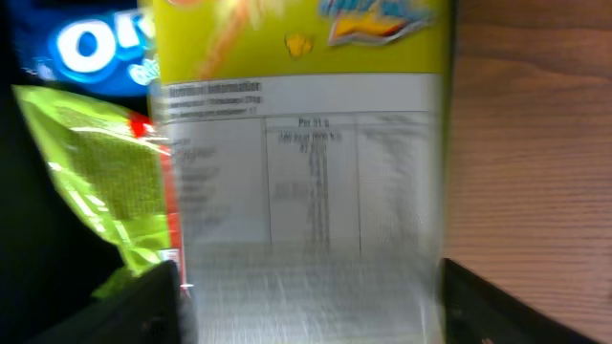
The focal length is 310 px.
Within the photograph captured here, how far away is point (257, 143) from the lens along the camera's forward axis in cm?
6.7

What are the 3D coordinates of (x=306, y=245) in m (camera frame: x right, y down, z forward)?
(0.001, 0.016, 0.068)

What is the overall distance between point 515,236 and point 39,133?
25.1 cm

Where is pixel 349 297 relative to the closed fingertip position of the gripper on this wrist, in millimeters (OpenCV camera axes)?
(10, -7, -26)

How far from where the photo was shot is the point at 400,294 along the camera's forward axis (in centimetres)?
6.8

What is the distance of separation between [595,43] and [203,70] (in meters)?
0.182

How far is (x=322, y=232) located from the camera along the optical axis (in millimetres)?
68

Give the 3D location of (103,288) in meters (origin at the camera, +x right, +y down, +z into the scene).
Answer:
(-0.116, 0.068, 0.178)

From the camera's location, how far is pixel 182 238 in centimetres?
7.0

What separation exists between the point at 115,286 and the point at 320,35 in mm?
184

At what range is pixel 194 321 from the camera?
0.233 feet

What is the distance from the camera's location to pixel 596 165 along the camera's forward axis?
160 mm

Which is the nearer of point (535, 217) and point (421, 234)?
point (421, 234)

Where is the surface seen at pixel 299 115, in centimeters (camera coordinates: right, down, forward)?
(-0.1, -1.2, 6.7)

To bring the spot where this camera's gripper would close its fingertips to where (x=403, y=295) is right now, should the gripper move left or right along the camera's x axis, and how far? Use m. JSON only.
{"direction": "right", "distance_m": 0.022}

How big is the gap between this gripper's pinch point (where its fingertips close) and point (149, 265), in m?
0.104

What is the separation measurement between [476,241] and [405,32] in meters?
0.152

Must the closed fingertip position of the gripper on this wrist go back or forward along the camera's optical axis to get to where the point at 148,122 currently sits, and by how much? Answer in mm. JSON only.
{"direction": "forward", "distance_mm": 44}

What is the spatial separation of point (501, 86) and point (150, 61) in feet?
0.544

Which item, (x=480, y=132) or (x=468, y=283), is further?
(x=480, y=132)

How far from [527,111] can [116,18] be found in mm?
197

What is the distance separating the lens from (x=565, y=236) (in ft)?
0.559

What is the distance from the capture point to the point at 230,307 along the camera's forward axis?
0.070 meters

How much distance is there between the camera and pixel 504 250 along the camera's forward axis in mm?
176

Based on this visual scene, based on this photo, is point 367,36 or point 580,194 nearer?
point 367,36
